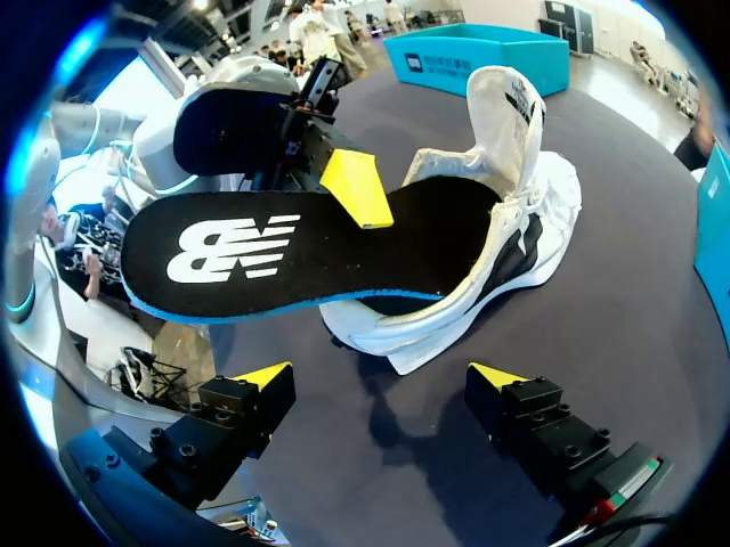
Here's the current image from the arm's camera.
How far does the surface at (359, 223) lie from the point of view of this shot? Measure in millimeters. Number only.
100
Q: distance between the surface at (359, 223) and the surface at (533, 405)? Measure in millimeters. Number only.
99
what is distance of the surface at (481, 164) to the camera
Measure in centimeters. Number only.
14.9
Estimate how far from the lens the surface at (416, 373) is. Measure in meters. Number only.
0.199
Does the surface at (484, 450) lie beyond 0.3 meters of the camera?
No
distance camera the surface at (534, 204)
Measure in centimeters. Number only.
13.6
